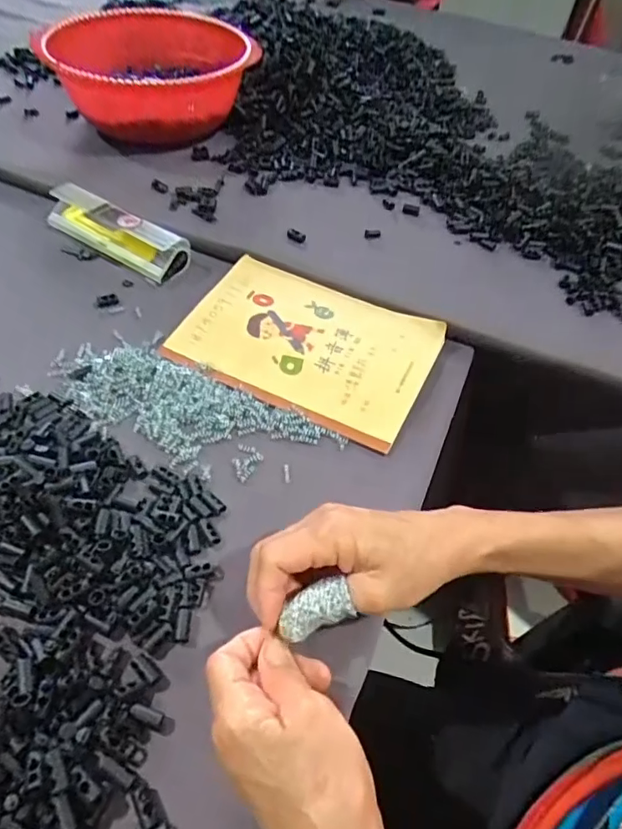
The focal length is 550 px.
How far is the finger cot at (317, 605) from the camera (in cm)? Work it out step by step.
Opposite edges: (277, 626), (350, 594)
True span: about 4.4 cm
Span in pixels = sqrt((350 - 277)^2 + (626 - 594)^2) = 80 px
Depth = focal length * true span / span in pixels = 550 * 4.4 / 80 = 30.2 cm
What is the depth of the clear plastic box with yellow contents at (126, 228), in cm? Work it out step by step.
Opposite edges: (50, 194), (189, 263)
True span: about 15.2 cm
Span in pixels = sqrt((189 - 50)^2 + (263 - 194)^2) = 155 px
Depth = focal length * true span / span in pixels = 550 * 15.2 / 155 = 53.9 cm
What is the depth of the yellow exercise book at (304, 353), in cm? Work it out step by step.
Opposite edges: (203, 297), (419, 393)
True span: about 20.2 cm
Span in pixels = sqrt((419 - 203)^2 + (393 - 297)^2) = 236 px
Depth = focal length * true span / span in pixels = 550 * 20.2 / 236 = 47.1 cm
